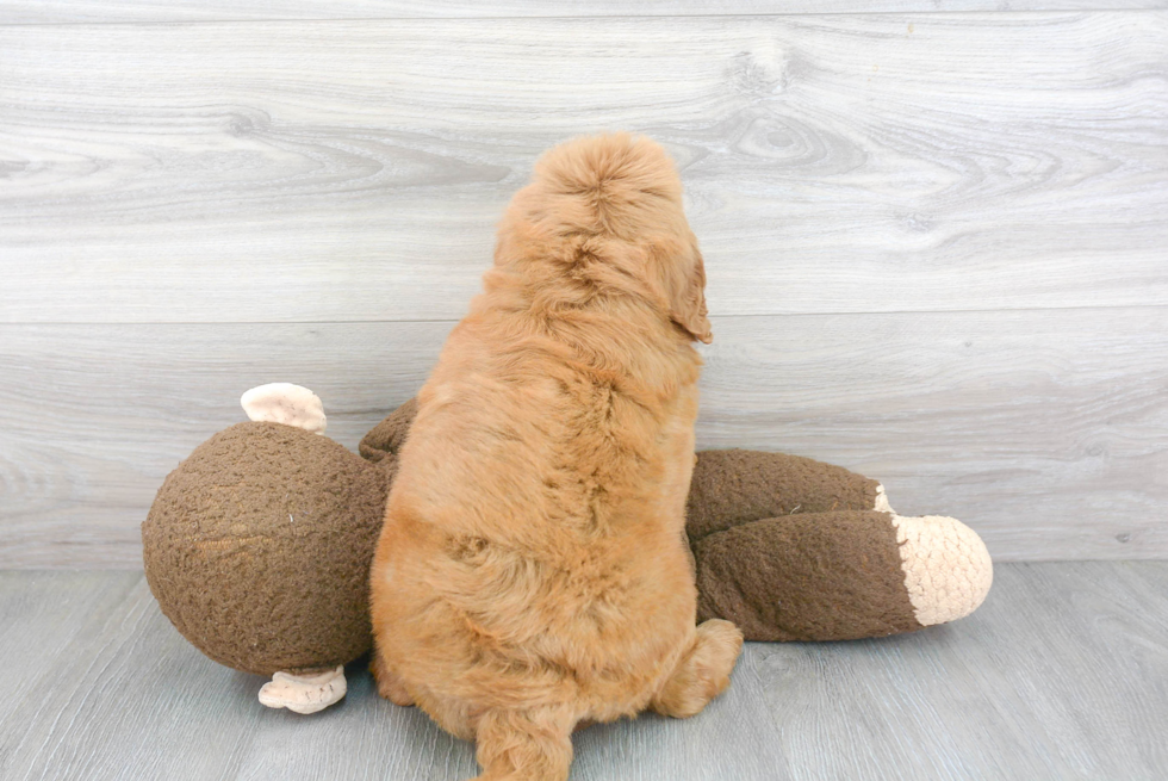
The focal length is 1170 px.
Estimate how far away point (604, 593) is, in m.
0.64
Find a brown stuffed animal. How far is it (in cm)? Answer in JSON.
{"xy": [327, 502], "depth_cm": 72.2}
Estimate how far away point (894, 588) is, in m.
0.76
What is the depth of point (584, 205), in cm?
65.9
